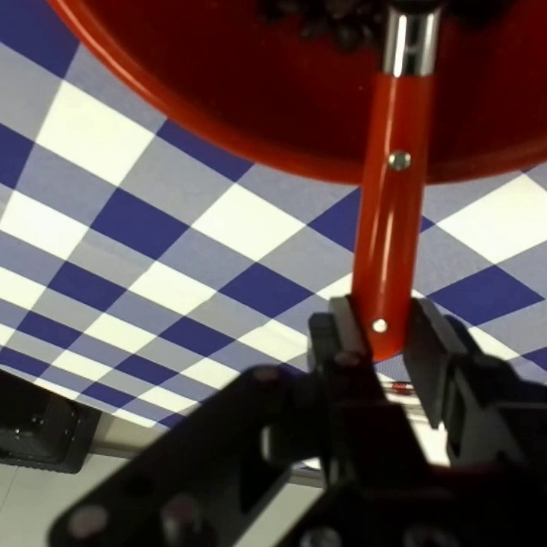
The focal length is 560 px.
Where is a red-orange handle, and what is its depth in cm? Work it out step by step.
Pixel: (393, 177)
Opposite edges: (359, 212), (420, 219)
Span in pixels = sqrt((420 - 359)^2 + (219 - 212)^2) = 61 px
Actual span ≈ 1.6 cm
Distance = focal length * actual span / span in pixels = 560 * 1.6 / 61 = 14.7 cm
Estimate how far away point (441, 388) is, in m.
0.140
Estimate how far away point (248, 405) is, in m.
0.109
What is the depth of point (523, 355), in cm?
32.4
